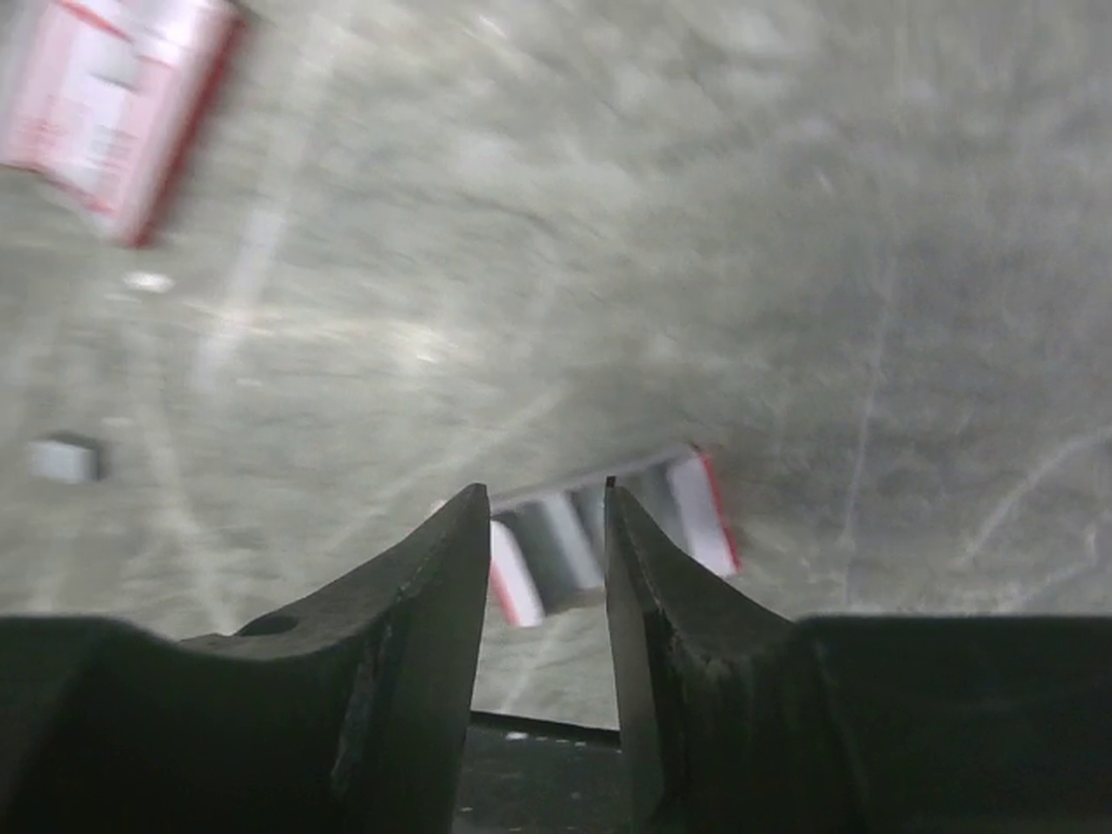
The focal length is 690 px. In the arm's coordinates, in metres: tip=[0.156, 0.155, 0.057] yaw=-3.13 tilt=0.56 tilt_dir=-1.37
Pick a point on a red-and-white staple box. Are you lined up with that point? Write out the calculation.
Red-and-white staple box: at (110, 87)
Where the gripper would land: (571, 427)
Error right in the image ≈ -0.109 m
Error up in the image ≈ 0.088 m
Image right, in the arm's axes = (cos(yaw), sin(yaw)) = (cos(-3.13), sin(-3.13)) = (-1.000, -0.012)
Image up, in the arm's axes = (-sin(yaw), cos(yaw)) = (0.012, -1.000)
Move = error right · image right + error up · image up = -0.109 · (-1.000, -0.012) + 0.088 · (0.012, -1.000) = (0.110, -0.087) m
Target = tip + move = (0.156, 0.155) + (0.110, -0.087) = (0.266, 0.068) m
Distance to move = √(0.110² + (-0.087)²) = 0.140 m
Lined up (within 0.02 m)? 0.140 ≥ 0.02, so no
